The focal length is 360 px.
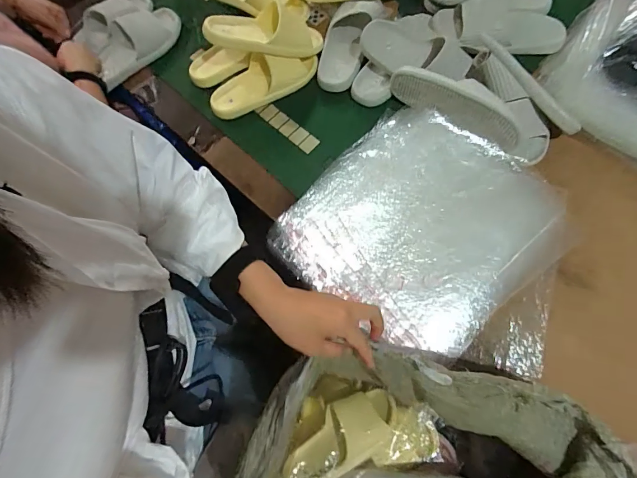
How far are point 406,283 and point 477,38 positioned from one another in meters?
0.514

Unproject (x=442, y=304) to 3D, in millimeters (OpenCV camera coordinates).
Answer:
(211, 110, 611)

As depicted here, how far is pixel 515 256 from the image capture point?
62.5cm

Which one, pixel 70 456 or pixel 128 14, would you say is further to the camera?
pixel 128 14

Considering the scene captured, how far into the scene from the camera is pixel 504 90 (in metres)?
0.655

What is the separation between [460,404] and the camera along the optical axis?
482 millimetres

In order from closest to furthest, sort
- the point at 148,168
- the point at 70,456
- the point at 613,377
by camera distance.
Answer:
the point at 70,456, the point at 148,168, the point at 613,377

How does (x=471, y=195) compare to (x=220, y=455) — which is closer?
(x=471, y=195)

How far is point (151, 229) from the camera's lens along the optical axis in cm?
35.3

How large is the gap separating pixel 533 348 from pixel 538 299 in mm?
82

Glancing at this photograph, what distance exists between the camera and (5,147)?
0.186m

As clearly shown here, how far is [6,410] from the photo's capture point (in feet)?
0.625

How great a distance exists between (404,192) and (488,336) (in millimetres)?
284

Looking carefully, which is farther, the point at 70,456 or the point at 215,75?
the point at 215,75

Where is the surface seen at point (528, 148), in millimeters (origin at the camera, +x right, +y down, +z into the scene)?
(404, -175, 679)

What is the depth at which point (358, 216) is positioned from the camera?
2.130 ft

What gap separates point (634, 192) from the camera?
0.676 meters

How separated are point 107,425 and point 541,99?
78.9 cm

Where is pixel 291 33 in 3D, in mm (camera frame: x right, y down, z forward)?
(-56, -433, 724)

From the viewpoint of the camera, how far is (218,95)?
73.9 centimetres

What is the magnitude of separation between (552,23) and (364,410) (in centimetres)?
88.6

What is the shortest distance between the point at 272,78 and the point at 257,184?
267 mm

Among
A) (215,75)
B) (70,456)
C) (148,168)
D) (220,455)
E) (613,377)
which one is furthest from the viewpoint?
(220,455)
